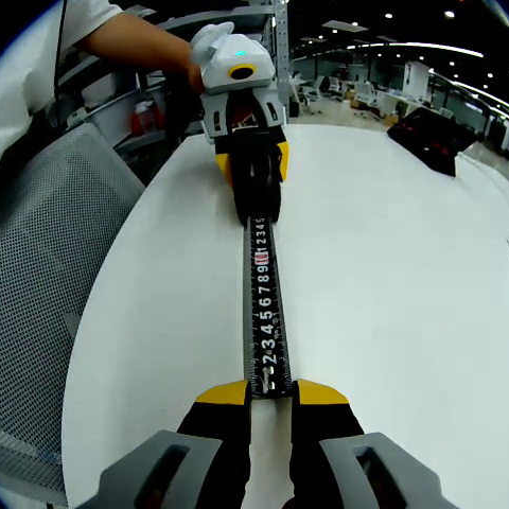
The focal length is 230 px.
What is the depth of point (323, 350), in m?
0.138
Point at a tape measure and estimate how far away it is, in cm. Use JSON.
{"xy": [267, 368], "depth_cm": 11.7}
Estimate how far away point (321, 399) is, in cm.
8.5
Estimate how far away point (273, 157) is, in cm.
18.8
